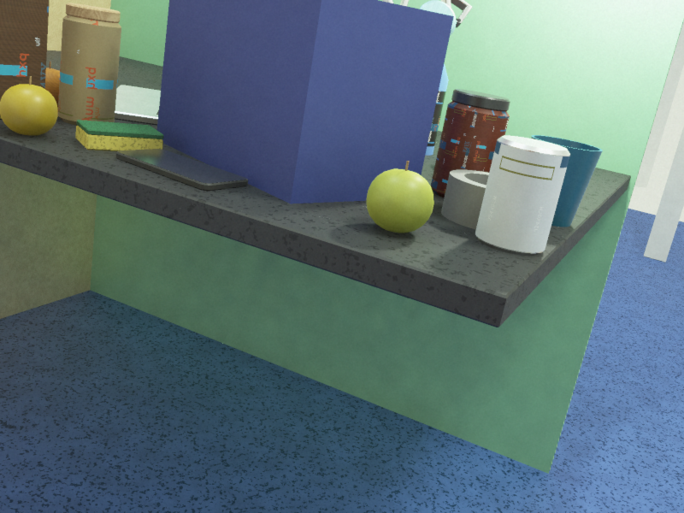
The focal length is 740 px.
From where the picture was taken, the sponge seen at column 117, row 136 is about 88.4 centimetres away.
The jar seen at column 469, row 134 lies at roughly 92.1 centimetres from the camera.
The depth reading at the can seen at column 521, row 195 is 73.4 centimetres.
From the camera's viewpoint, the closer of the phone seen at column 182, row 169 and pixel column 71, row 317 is the phone seen at column 182, row 169.
